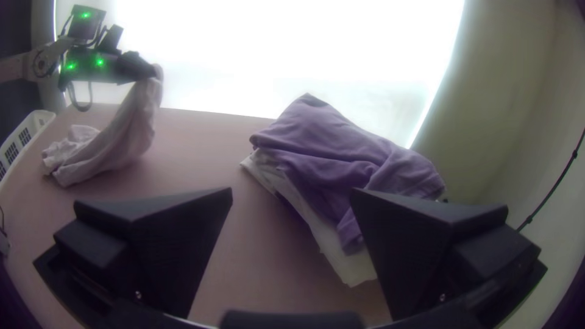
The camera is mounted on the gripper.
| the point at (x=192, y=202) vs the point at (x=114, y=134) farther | The point at (x=114, y=134) |
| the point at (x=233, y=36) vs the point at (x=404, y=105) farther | The point at (x=404, y=105) |
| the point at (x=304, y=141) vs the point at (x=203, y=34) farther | The point at (x=203, y=34) |
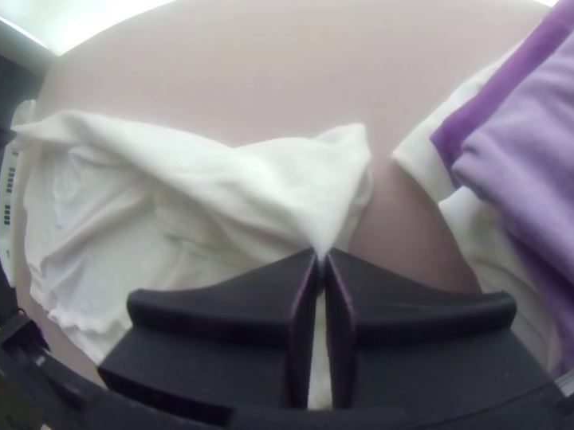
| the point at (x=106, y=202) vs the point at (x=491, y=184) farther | The point at (x=106, y=202) |
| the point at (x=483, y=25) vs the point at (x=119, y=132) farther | The point at (x=119, y=132) |
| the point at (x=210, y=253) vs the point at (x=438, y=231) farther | The point at (x=210, y=253) |
